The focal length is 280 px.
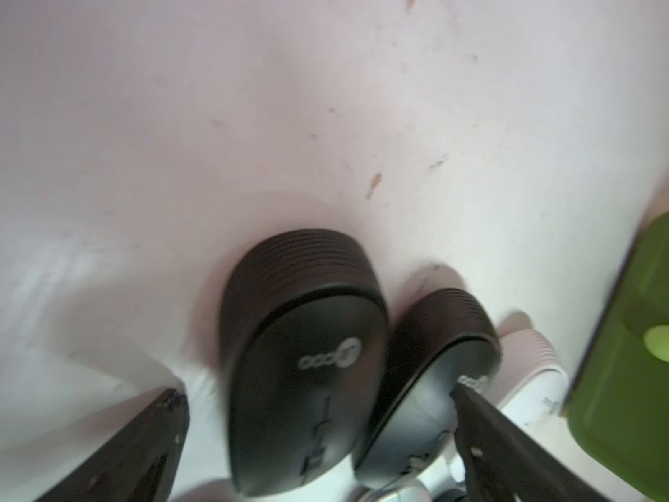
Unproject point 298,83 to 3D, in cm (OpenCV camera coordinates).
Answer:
(-1.2, -5.2, 9.1)

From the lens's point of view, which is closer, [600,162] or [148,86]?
[148,86]

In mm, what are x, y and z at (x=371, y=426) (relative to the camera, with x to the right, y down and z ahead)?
(16, 72, 125)

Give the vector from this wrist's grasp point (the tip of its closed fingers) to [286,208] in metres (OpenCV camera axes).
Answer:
(-0.011, -0.063, 0.003)

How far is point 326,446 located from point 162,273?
7.9 cm

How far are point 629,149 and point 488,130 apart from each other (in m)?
0.16

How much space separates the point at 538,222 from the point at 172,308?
7.88 inches

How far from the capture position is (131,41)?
6.8 centimetres

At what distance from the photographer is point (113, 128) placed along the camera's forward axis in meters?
0.07

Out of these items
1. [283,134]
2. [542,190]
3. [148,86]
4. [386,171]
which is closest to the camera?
[148,86]

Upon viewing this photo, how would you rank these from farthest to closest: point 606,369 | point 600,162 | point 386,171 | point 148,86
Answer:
1. point 606,369
2. point 600,162
3. point 386,171
4. point 148,86

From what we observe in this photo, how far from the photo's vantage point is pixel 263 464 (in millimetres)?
92

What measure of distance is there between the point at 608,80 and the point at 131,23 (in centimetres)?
24.9

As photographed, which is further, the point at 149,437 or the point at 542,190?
the point at 542,190

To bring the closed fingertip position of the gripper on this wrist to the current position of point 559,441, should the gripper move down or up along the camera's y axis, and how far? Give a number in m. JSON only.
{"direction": "down", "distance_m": 0.118}

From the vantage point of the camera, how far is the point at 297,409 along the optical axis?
0.286 feet

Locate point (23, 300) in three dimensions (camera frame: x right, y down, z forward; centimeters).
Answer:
(-8.3, 1.2, 6.9)

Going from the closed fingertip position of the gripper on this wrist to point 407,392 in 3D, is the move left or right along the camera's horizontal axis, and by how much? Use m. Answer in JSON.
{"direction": "right", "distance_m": 0.036}

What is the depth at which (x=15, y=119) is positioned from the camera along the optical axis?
61mm

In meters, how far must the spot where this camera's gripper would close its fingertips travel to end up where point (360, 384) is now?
0.02

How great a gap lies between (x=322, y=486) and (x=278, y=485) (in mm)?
53

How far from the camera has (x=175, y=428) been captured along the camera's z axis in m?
0.09

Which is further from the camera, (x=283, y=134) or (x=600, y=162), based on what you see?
(x=600, y=162)

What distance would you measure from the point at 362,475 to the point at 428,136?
146 millimetres

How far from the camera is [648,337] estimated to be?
224mm

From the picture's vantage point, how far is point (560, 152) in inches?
6.79

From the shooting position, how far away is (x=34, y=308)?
70 millimetres
